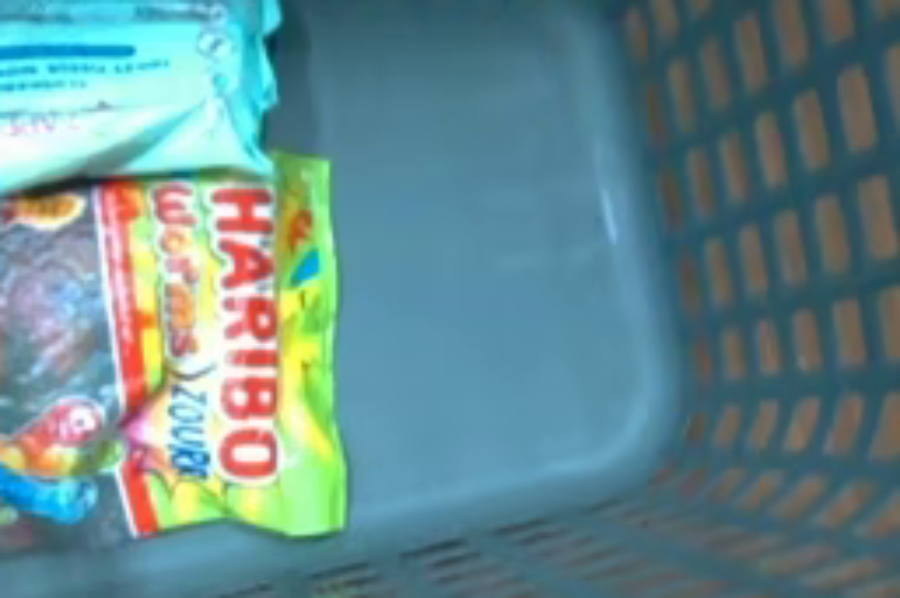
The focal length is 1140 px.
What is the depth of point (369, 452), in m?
0.436
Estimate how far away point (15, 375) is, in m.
0.376
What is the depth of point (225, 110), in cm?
38.8
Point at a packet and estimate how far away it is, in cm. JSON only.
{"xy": [64, 337], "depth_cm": 37.9}
